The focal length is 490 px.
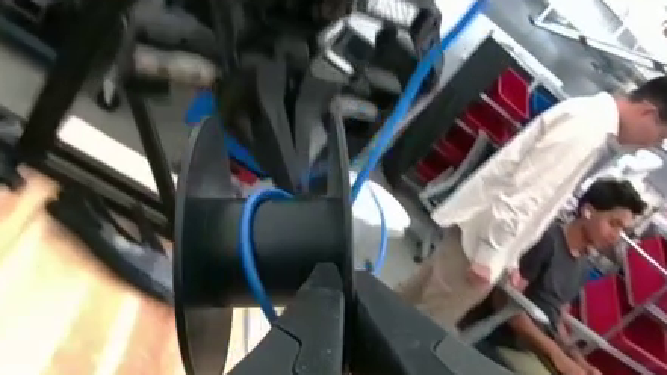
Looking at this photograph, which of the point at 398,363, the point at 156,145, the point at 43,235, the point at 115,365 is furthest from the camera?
the point at 156,145

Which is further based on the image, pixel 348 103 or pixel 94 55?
pixel 94 55

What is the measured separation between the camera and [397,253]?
144.90 inches

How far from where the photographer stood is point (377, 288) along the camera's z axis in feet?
0.298

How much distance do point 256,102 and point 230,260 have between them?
0.172m

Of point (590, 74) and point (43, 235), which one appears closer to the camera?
point (43, 235)

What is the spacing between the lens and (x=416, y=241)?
4080mm

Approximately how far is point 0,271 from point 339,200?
1.612 ft

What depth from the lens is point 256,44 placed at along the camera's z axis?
0.921 feet

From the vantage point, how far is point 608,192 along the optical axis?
1939mm

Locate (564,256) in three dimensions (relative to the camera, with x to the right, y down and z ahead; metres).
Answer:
(0.885, 0.266, 1.936)

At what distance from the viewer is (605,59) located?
5.084 meters

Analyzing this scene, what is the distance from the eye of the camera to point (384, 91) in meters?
0.354

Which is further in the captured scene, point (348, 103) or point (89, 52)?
point (89, 52)

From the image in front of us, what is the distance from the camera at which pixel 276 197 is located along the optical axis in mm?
128

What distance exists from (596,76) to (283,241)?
19.164 feet

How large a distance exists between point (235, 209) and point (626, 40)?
576.1 cm

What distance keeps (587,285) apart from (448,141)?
194.4 cm

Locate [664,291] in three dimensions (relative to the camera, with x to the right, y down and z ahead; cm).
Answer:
(180.7, 56.9, 277.9)

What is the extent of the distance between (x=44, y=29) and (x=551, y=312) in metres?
2.603

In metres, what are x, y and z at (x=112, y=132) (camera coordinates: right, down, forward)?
(-1.066, -0.267, 2.293)

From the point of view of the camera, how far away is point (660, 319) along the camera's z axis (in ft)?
9.478

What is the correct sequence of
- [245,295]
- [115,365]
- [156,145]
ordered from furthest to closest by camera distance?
[156,145], [115,365], [245,295]
